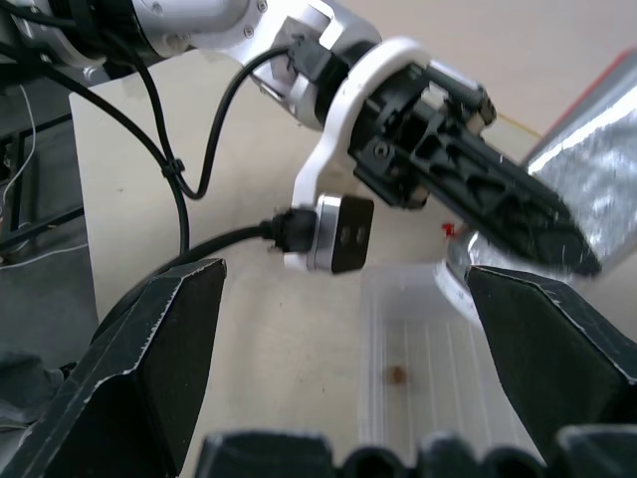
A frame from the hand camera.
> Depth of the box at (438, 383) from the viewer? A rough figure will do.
223 millimeters
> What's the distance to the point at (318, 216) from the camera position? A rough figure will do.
164 millimeters
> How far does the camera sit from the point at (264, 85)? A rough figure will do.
219 millimeters
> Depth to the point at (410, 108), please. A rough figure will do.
157 millimeters
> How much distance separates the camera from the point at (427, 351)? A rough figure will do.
237 millimeters
